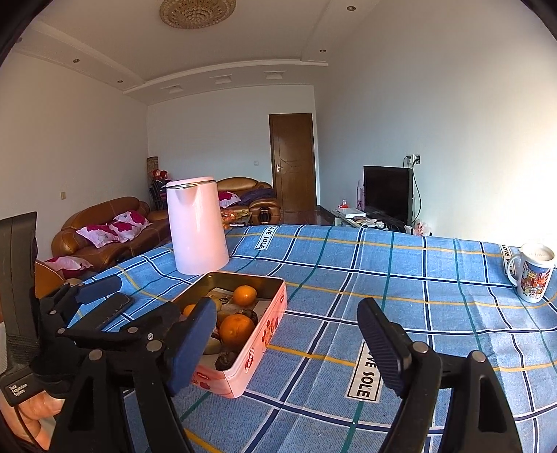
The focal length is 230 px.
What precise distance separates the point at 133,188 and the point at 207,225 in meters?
3.974

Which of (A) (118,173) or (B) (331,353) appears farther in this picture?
(A) (118,173)

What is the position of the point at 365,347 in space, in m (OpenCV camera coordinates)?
(0.110, 0.152, 0.239)

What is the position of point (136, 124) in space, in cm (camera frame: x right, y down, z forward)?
(-281.2, -205.7, 345.9)

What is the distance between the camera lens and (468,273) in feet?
1.089

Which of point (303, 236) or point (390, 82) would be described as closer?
point (303, 236)

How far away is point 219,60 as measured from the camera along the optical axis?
2839 mm

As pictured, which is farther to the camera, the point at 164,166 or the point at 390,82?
the point at 164,166

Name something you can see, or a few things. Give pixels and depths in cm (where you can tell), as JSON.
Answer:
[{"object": "tin", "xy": [261, 339], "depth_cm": 24.5}, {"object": "printed mug", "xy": [533, 277]}]

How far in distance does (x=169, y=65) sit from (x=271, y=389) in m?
4.094

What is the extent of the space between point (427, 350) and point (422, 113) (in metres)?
1.864

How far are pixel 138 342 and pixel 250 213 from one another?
3074mm

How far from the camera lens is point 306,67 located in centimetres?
315.7

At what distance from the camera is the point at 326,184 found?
13.327ft

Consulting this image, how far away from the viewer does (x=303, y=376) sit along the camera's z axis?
0.208 meters

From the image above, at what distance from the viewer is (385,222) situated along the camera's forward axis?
1.797 meters

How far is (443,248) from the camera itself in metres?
0.393

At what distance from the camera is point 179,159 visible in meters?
4.075
